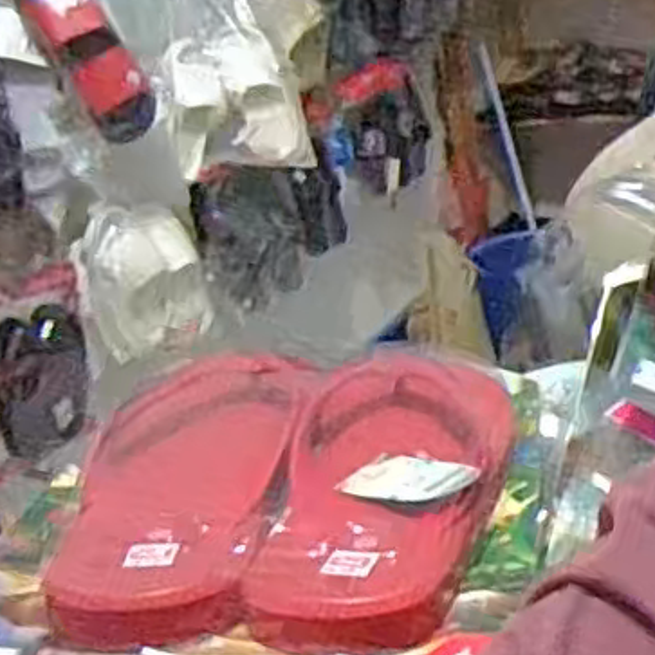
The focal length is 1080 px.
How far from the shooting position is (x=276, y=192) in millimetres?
2340

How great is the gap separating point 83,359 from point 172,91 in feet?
1.716

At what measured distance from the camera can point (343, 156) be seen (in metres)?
2.722

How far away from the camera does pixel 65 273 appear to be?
1.818m

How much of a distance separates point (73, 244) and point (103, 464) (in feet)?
4.571

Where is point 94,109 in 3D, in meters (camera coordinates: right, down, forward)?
(-0.365, -0.345, 1.817)

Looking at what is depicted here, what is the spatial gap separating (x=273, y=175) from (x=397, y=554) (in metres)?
1.927

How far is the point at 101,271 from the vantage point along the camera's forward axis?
189.0 centimetres

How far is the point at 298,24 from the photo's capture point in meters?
2.283

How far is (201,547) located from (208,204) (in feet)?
5.727

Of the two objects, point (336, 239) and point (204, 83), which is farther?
point (336, 239)

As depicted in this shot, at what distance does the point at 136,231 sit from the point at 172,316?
17.8 cm

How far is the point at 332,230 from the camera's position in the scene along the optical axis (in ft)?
8.739

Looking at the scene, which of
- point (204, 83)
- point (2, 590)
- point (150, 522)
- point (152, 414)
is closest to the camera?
point (2, 590)

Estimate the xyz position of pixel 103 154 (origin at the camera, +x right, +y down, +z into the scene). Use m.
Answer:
(-0.364, -0.284, 1.879)

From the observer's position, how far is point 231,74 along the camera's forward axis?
2121mm

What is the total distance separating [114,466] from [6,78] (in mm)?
1293

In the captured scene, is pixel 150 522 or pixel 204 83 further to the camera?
pixel 204 83

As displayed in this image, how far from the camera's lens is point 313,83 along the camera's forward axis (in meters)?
2.549

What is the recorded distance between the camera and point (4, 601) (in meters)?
0.442

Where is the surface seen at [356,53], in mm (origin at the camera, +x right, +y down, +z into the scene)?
(80, -700, 2838)

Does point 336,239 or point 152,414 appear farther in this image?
point 336,239

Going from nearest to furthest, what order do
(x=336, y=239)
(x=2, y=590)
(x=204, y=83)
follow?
(x=2, y=590)
(x=204, y=83)
(x=336, y=239)
